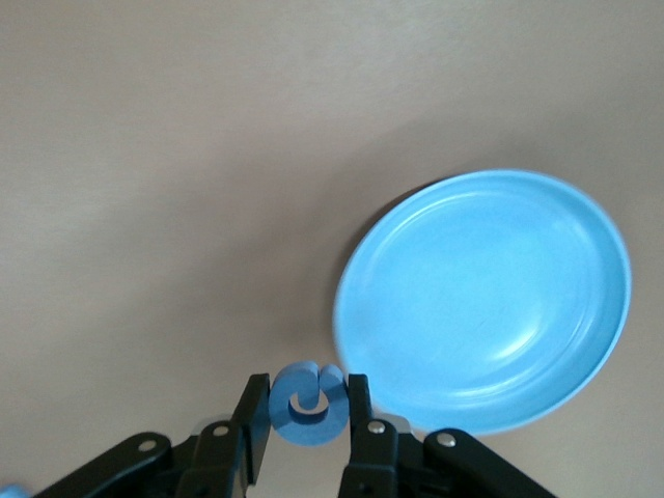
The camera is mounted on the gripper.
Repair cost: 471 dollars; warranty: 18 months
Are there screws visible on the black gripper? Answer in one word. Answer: Yes
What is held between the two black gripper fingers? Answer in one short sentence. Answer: A small blue curled piece is between the gripper fingers.
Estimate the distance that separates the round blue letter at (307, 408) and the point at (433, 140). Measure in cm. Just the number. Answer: 18
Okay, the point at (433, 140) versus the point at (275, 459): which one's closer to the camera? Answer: point at (433, 140)
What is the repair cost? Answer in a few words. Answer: 471 dollars
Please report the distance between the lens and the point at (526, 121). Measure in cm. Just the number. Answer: 25
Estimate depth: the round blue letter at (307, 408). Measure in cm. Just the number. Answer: 14
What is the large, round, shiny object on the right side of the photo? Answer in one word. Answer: Plate
